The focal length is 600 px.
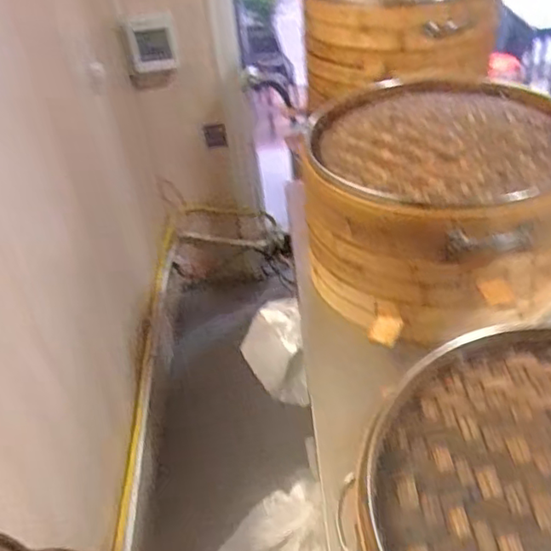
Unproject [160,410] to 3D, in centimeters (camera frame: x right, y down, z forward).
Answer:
(-43.0, 50.9, 227.3)

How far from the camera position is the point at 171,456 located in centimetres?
213.7

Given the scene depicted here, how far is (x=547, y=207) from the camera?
0.91 m

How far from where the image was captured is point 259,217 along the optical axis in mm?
2226

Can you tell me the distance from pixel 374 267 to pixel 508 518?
47.4 cm

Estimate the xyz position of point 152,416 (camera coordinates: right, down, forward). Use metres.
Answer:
(-0.443, 0.513, 2.194)

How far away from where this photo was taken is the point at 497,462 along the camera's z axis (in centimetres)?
63.9

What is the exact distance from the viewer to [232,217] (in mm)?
2216

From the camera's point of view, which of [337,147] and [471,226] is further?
[337,147]

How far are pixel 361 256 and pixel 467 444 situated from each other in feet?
1.26

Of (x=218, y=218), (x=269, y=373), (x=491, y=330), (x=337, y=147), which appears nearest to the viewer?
(x=491, y=330)

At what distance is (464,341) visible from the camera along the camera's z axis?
0.79 meters

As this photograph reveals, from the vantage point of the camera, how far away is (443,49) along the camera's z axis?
1.41 meters

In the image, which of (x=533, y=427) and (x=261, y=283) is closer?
(x=533, y=427)

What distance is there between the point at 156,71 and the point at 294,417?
1194mm

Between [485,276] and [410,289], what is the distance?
120 millimetres

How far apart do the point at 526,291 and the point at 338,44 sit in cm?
75.3

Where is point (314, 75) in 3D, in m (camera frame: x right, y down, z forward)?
(0.103, -0.520, 1.574)

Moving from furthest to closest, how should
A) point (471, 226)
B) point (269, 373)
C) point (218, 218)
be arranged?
point (218, 218) → point (269, 373) → point (471, 226)

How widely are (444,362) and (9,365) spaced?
2.667 feet

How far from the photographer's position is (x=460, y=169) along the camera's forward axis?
956mm

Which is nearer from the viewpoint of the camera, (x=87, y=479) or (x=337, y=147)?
(x=337, y=147)

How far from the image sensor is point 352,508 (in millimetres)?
662
